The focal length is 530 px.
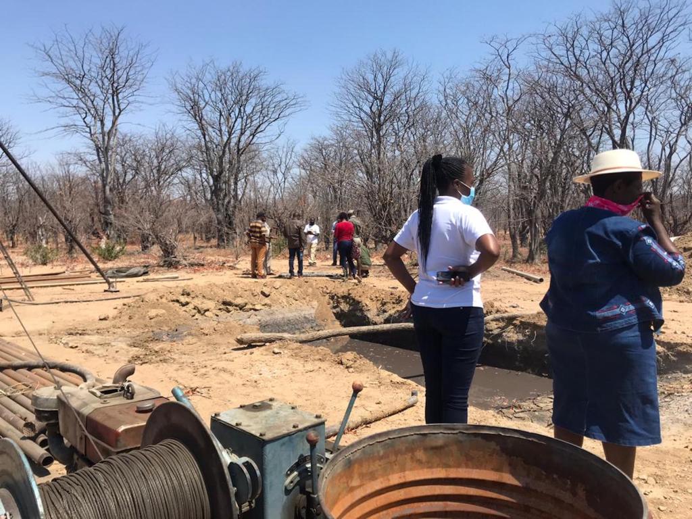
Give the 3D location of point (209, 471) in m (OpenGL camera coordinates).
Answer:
(-0.52, -0.81, -2.01)

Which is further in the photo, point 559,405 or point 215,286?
point 215,286

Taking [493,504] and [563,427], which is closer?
[493,504]

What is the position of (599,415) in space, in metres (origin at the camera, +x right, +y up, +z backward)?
(1.15, -0.71, -2.39)

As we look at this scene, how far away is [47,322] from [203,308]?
277 centimetres

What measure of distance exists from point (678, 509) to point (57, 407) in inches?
151

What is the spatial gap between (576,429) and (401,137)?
1888cm

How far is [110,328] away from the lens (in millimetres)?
8844

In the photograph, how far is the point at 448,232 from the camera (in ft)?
9.18

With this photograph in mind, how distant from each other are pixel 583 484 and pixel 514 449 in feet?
0.81

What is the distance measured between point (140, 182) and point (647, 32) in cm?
2994

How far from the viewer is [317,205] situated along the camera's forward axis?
2888 cm

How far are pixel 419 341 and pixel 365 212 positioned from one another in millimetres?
16329

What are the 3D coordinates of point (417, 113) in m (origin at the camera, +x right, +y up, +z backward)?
(3.03, 6.22, -22.42)

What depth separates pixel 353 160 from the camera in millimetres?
25719

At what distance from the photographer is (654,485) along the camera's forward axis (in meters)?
3.58

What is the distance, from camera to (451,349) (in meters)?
2.74

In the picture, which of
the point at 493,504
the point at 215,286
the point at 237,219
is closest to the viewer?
the point at 493,504

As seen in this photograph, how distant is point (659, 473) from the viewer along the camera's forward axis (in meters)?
3.77

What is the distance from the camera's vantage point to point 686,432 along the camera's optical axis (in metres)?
4.67

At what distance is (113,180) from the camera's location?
30.1m

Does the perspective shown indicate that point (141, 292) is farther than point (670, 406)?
Yes

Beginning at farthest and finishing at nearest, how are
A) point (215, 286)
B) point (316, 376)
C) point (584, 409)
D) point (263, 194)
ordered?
point (263, 194) > point (215, 286) > point (316, 376) > point (584, 409)
